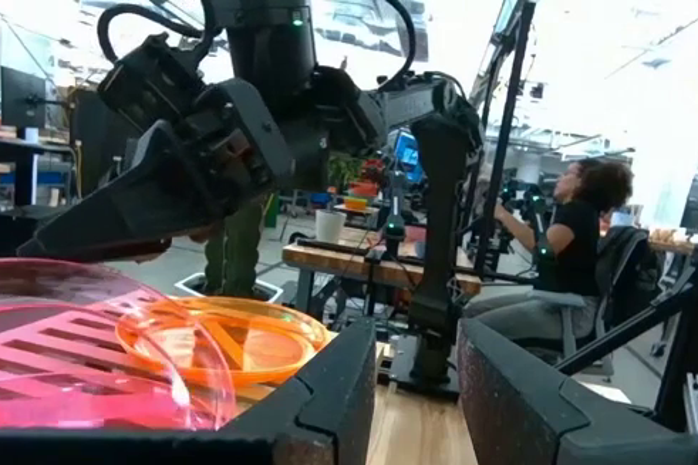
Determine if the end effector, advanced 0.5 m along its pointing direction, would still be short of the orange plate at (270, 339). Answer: no
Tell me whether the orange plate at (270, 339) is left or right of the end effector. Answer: left
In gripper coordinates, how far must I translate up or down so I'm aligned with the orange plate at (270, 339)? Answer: down 0.133 m
